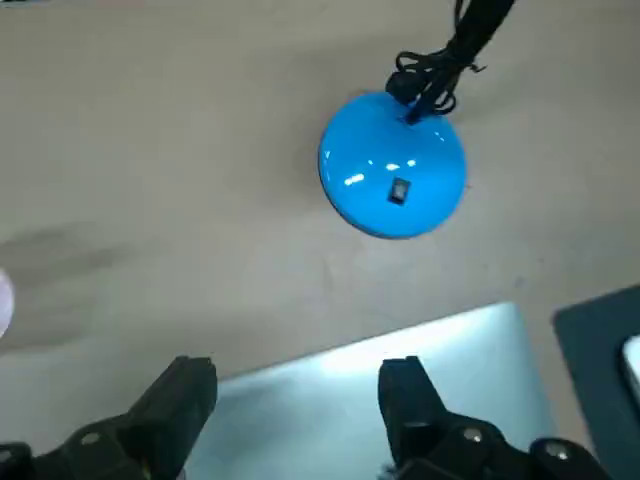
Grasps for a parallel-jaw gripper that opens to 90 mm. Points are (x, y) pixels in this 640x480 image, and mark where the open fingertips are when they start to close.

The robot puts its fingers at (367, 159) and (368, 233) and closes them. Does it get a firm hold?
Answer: No

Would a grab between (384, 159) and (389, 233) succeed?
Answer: Yes

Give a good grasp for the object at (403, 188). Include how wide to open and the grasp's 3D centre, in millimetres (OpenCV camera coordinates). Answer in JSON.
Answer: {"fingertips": [[371, 192], [411, 200]], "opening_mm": 37, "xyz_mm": [60, -42, 338]}

